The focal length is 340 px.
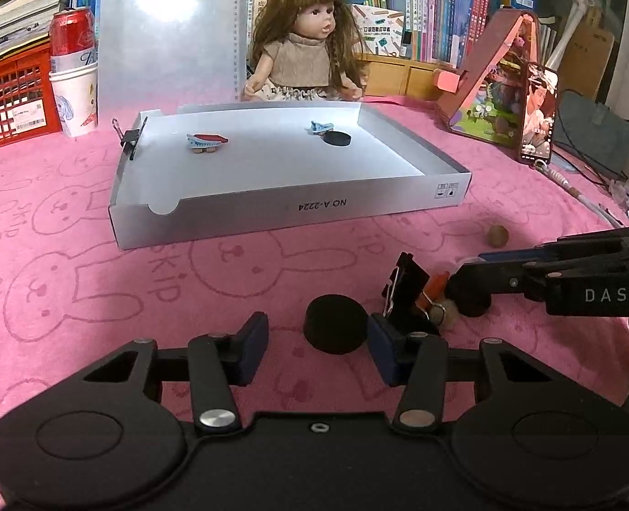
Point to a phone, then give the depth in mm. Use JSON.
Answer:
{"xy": [538, 113], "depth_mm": 419}

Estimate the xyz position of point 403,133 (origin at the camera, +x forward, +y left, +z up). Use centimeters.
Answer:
(37.3, -10.5, 14.3)

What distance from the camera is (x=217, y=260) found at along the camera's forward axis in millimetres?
214

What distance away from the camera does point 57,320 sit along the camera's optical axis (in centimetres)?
15.6

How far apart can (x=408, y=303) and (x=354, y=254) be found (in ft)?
0.22

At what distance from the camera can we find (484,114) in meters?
0.48

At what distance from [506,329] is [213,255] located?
0.650 feet

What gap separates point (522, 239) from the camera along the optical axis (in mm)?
280

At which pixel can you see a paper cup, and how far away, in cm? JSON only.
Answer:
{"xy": [72, 78], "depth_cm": 31.8}

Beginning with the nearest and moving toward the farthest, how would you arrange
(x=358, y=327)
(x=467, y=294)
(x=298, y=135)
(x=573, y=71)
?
1. (x=358, y=327)
2. (x=467, y=294)
3. (x=298, y=135)
4. (x=573, y=71)

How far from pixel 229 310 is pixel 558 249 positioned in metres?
0.22

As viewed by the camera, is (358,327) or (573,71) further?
(573,71)

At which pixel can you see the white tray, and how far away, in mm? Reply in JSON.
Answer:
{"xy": [276, 209], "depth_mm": 234}

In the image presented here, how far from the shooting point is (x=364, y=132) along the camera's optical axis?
432 millimetres

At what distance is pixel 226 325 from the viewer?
6.93 inches

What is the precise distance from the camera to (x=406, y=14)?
533mm

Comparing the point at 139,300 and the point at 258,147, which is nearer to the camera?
the point at 139,300

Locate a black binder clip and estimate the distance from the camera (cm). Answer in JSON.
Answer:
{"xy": [406, 287], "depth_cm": 17.4}

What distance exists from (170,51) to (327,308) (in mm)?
431

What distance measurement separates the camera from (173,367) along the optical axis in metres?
0.09

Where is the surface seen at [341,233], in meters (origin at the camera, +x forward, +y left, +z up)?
(0.251, -0.020, 0.016)

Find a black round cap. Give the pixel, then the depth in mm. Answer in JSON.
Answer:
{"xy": [335, 324], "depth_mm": 172}

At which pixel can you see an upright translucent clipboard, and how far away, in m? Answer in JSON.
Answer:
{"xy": [171, 22], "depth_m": 0.370}
